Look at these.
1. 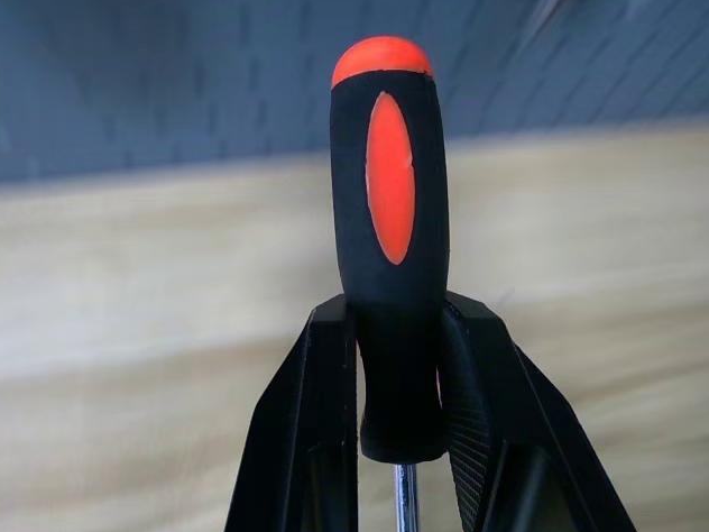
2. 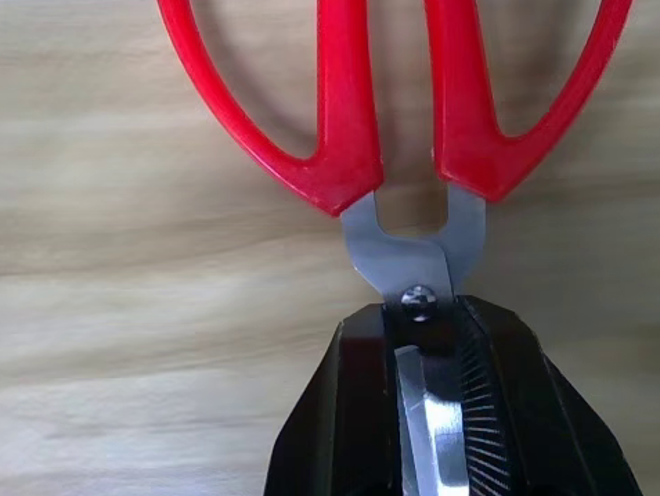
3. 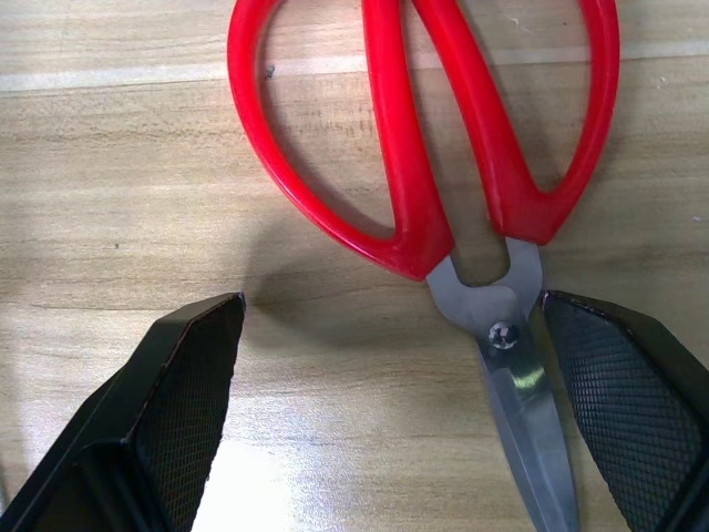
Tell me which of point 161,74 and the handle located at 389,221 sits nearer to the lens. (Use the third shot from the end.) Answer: The handle located at 389,221.
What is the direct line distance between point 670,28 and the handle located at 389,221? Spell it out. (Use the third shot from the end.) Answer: Twenty-nine centimetres.
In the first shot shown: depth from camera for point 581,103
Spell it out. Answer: Twenty-seven centimetres.
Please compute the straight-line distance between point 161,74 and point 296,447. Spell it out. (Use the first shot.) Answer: Twenty-three centimetres.
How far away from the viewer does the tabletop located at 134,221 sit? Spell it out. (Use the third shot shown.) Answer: Eleven centimetres.
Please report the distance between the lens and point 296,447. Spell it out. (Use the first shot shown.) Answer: Six centimetres.
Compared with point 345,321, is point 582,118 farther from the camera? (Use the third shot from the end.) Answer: Yes.
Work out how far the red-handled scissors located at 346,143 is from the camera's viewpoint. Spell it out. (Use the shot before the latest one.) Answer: Ten centimetres.
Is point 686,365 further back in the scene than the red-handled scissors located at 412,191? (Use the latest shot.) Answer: No.
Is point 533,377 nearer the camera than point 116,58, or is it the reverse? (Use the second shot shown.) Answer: Point 533,377.
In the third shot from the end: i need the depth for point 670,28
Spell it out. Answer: Twenty-six centimetres.
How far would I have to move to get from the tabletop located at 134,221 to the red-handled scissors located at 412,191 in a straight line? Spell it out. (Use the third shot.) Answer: Seven centimetres.
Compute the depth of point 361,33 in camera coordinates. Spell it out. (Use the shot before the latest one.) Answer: Ten centimetres.
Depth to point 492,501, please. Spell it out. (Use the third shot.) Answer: Ten centimetres.
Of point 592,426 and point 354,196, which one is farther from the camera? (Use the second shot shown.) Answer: Point 354,196.
